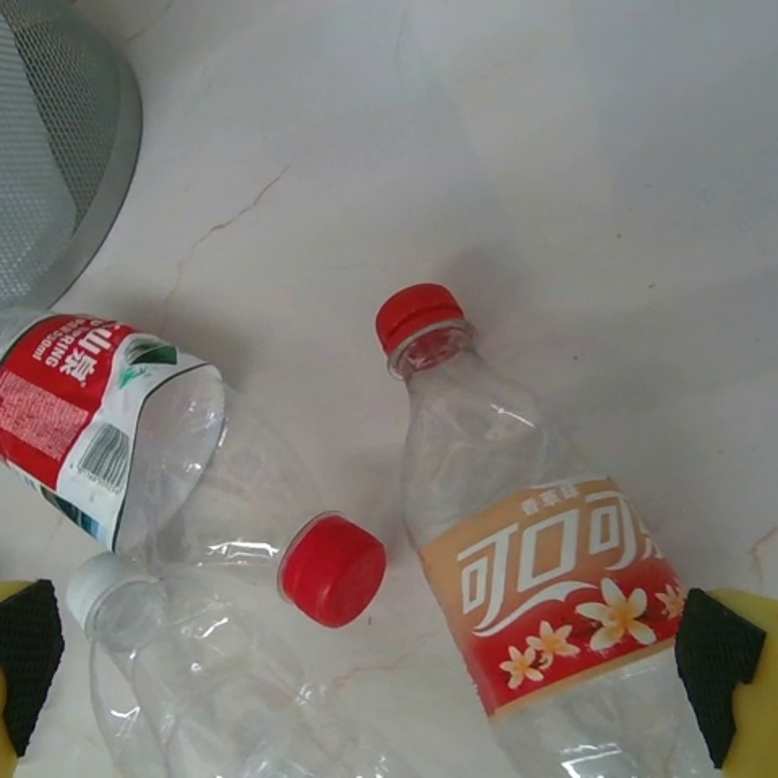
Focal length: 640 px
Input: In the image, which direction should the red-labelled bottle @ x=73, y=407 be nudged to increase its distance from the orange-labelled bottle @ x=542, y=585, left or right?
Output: left
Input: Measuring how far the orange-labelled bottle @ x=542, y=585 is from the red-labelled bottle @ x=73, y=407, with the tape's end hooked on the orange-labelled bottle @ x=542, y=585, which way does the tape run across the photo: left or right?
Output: left
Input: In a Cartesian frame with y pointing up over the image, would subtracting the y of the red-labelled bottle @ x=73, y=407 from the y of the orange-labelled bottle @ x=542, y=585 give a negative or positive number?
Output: negative
